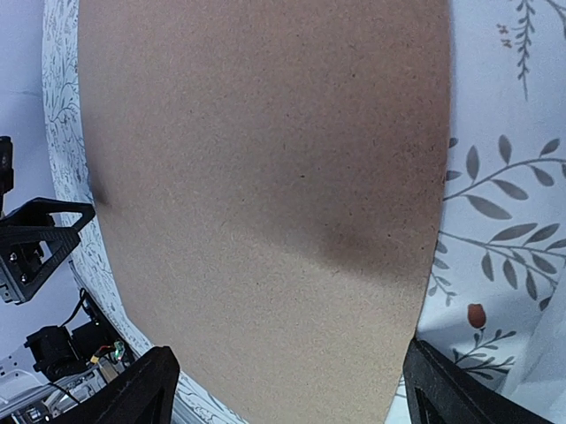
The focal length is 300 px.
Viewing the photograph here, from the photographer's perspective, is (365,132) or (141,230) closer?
(365,132)

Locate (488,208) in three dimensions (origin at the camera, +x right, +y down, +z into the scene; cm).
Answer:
(5.4, 0.0, 6.8)

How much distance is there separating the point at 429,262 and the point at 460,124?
0.135 ft

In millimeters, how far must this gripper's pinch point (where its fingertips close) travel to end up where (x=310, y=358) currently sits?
40

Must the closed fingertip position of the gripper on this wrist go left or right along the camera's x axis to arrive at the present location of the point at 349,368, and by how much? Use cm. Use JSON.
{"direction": "right", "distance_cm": 2.7}

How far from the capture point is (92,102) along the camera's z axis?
0.700 ft

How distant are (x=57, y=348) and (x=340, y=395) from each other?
46.7 cm

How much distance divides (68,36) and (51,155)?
0.25 metres

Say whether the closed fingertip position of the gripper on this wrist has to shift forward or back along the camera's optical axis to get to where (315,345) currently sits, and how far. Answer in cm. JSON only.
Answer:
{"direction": "forward", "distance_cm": 3.1}

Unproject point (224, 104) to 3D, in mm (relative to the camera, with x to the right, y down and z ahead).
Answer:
(-25, -43, 116)

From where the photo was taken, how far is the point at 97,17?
0.18 m

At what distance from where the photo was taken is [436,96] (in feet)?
0.23

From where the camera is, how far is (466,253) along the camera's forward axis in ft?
0.24

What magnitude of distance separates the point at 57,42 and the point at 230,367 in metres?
0.43

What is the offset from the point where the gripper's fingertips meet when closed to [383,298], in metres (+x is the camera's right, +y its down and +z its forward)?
(0.032, -0.022, 0.003)

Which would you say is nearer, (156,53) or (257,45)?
(257,45)

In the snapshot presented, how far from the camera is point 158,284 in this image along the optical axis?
21.3cm

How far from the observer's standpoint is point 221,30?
10.6 centimetres

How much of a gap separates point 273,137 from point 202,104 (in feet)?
0.14

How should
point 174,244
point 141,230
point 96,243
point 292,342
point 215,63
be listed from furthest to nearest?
point 96,243, point 141,230, point 174,244, point 292,342, point 215,63

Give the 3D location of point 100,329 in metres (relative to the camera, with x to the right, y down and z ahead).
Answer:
(-0.316, 0.205, 0.423)

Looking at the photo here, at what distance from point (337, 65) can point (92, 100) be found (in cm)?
22.8

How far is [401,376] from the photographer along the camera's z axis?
0.10 m

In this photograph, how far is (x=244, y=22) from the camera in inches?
3.86

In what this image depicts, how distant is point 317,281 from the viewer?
113mm

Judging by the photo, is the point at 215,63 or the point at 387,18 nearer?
the point at 387,18

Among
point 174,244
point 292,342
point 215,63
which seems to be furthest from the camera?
point 174,244
